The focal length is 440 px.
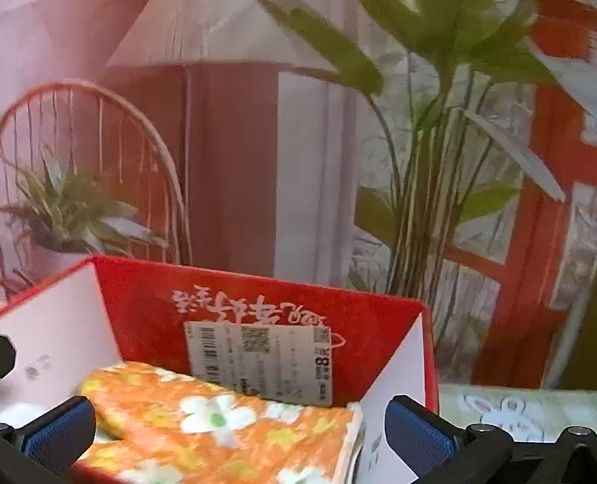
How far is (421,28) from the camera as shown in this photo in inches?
16.96

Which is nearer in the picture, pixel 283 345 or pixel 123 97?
pixel 283 345

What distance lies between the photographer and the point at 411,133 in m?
0.48

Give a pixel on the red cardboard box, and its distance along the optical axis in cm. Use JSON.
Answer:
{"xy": [154, 310], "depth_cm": 38.9}

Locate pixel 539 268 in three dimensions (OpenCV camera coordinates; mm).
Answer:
(281, 22, 466)

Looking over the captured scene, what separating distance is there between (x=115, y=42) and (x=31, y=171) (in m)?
0.25

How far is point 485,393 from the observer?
0.45 metres

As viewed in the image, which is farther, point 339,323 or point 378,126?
point 378,126

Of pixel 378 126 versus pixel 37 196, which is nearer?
pixel 378 126

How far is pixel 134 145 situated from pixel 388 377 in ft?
1.36

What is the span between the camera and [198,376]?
39.7cm

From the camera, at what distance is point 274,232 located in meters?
0.55

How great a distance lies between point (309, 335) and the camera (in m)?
0.36

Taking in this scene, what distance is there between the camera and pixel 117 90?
52.0 centimetres

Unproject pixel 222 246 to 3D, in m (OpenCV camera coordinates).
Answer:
(-0.094, 0.005, 0.556)

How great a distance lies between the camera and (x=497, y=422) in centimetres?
38.9

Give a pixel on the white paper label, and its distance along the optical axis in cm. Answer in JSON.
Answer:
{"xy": [261, 363], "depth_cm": 37.7}

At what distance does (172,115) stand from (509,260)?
0.43m

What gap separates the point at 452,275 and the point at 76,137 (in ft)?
1.72
